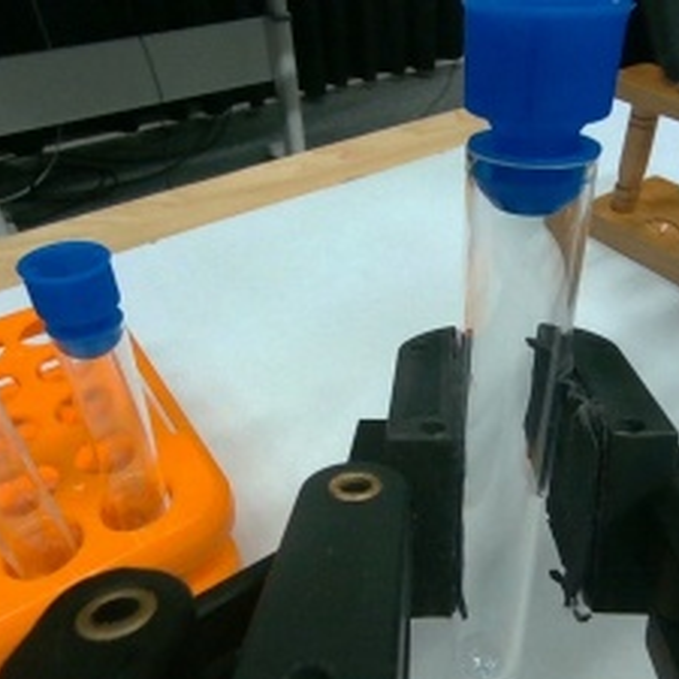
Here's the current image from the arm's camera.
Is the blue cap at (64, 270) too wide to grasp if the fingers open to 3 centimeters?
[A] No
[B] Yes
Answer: [A]
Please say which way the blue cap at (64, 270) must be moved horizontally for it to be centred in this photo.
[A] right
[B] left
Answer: [A]
